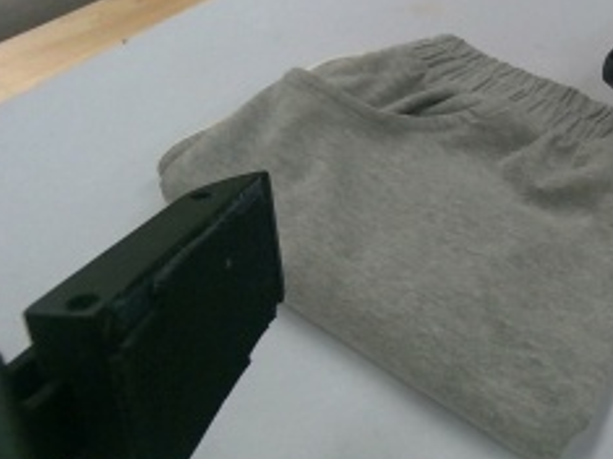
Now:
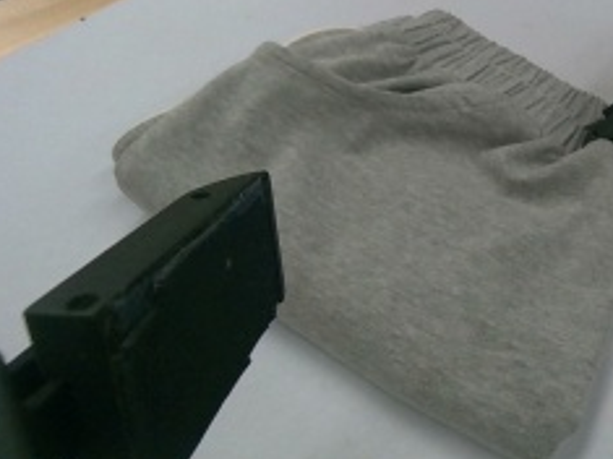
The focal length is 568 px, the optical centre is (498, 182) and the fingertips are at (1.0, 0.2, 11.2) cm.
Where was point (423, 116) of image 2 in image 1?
[439, 134]
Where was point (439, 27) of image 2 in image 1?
[444, 45]
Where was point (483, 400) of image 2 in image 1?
[503, 394]
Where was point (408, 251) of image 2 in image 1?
[432, 257]
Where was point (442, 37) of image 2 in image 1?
[447, 54]
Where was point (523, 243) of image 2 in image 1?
[538, 252]
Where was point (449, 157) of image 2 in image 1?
[468, 169]
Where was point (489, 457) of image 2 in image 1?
[504, 450]
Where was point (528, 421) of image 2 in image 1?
[543, 415]
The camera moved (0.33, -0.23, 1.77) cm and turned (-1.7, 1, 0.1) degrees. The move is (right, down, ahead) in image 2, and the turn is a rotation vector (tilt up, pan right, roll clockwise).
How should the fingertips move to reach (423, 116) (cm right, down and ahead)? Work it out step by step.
In image 1: (439, 134)
Lens distortion: small
Without the rotation = (439, 134) rotated by (1.7, -1, -0.1) degrees = (429, 117)
Parallax in x = 429 − 423 = 6 px, too small to triangulate
Estimated depth ≈ 26.6 cm
Right of the camera = (x − centre x) × depth / focal length = (423 − 498) × 26.6 / 568 = -3.5 cm
Down from the camera = (y − centre y) × depth / focal length = (116 − 182) × 26.6 / 568 = -3.1 cm
Offset = (right, down, depth) − fingertips = (-3.5, -3.1, 26.6) − (1.0, 0.2, 11.2) = (-4.5, -3.3, 15.4) cm
Would closing now pinch that exact spot? no
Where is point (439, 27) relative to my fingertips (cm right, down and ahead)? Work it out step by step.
In image 1: (444, 45)
Lens distortion: small
Without the rotation = (444, 45) rotated by (1.7, -1, -0.1) degrees = (433, 27)
Parallax in x = 433 − 439 = -6 px, too small to triangulate
Estimated depth ≈ 30.7 cm
Right of the camera = (x − centre x) × depth / focal length = (439 − 498) × 30.7 / 568 = -3.2 cm
Down from the camera = (y − centre y) × depth / focal length = (27 − 182) × 30.7 / 568 = -8.4 cm
Offset = (right, down, depth) − fingertips = (-3.2, -8.4, 30.7) − (1.0, 0.2, 11.2) = (-4.2, -8.6, 19.5) cm
Would closing now pinch that exact spot? no
